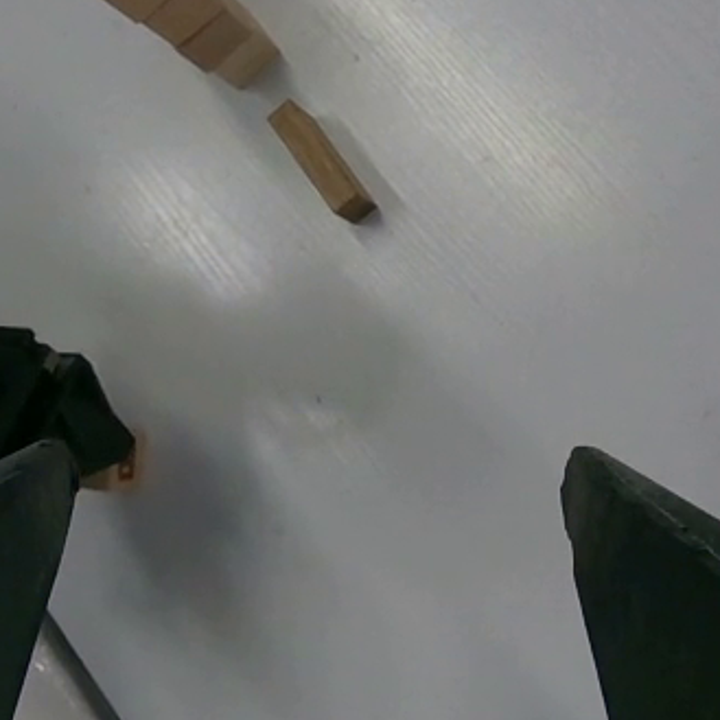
Operator: In 3D, how far are the fingertips from the wood block at (316, 154)?
Robot: The fingertips are 27.1 centimetres from the wood block at (316, 154).
